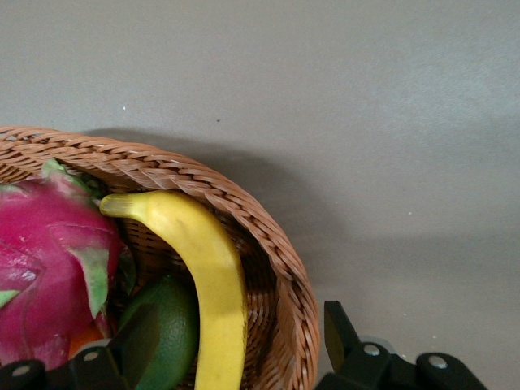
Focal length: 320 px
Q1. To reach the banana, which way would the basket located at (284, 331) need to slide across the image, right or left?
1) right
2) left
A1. 2) left

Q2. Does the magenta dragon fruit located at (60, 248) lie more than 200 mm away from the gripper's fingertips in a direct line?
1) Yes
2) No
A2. 2) No

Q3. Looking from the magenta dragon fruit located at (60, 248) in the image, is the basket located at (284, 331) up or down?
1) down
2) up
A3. 1) down

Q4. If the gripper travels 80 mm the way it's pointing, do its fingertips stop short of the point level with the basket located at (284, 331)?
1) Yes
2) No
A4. 2) No

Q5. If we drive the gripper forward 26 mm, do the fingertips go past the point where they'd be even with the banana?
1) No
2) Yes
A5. 1) No

